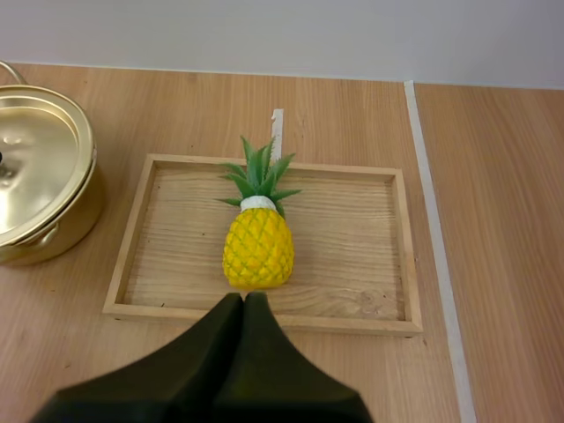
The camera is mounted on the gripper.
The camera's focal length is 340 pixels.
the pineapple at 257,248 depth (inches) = 10.2
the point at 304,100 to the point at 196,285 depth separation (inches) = 4.5
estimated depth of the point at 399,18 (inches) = 14.3
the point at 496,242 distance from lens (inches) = 13.3
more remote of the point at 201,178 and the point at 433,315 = point at 201,178
